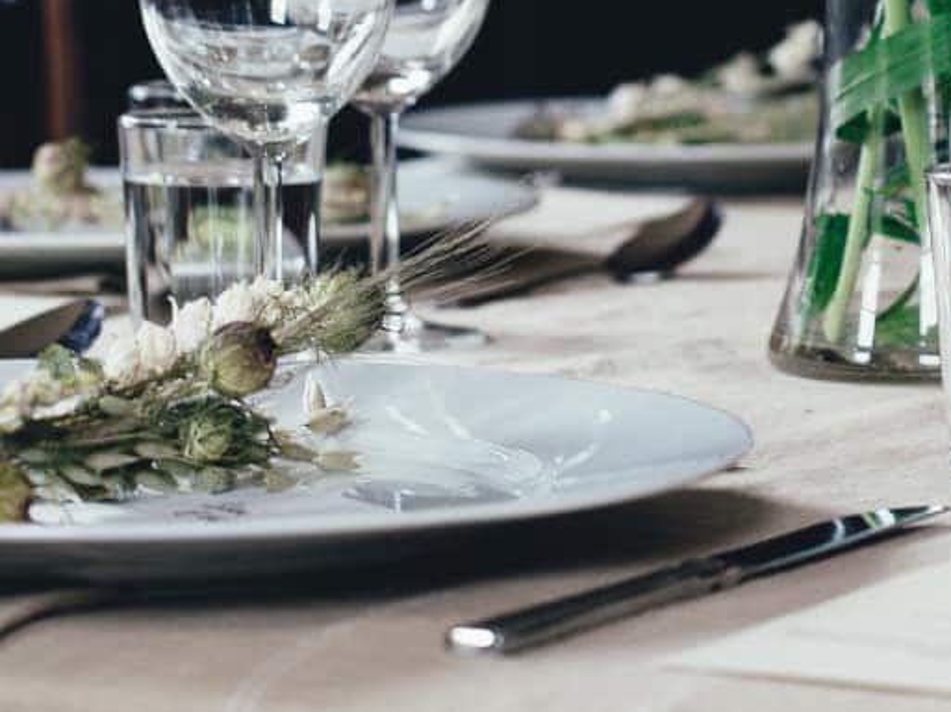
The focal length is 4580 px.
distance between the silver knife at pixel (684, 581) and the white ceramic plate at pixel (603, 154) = 0.84 m.
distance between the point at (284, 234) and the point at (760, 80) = 0.75 m.
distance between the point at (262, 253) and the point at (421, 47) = 0.21 m.
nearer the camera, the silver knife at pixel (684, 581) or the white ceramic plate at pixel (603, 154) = The silver knife.
